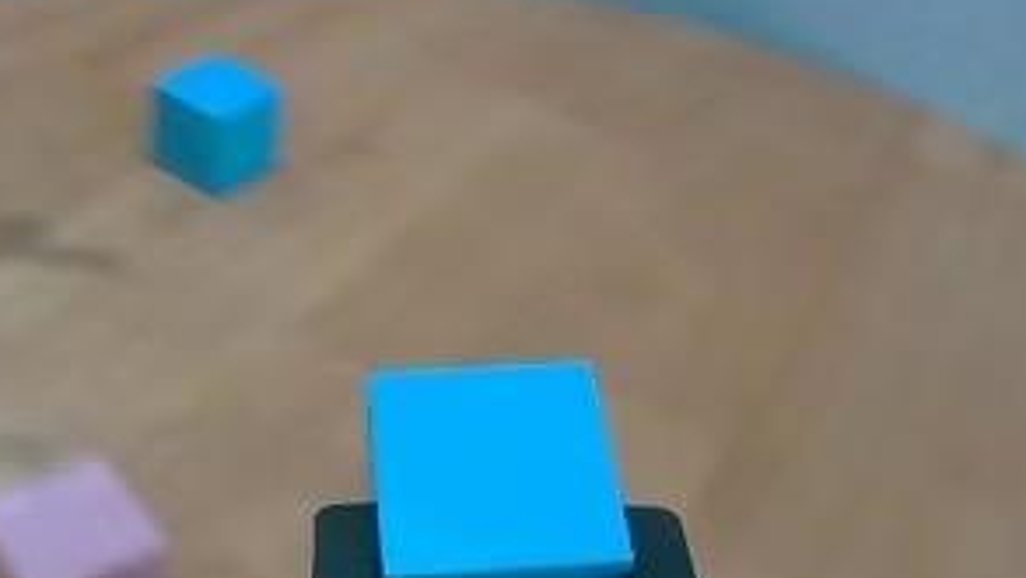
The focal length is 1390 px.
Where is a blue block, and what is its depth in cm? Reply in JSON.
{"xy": [502, 530], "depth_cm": 16.1}
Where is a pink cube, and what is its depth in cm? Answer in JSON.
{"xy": [82, 558], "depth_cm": 27.8}
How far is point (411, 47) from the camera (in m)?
0.552
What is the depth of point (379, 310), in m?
0.407
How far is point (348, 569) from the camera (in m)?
0.162
